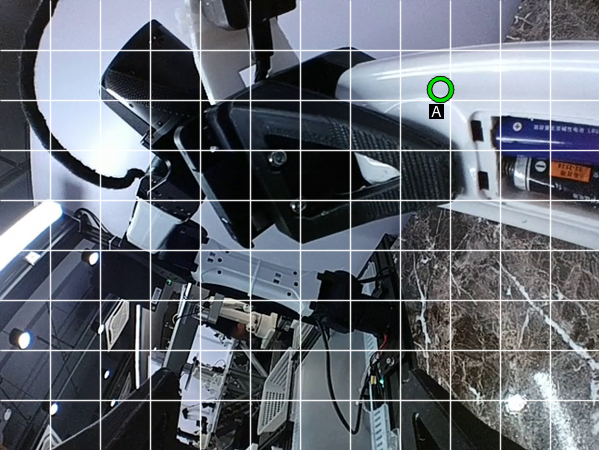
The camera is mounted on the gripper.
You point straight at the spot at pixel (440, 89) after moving 3.7 centimeters to the right and 8.8 centimeters up.
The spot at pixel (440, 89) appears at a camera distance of 6.8 centimeters.
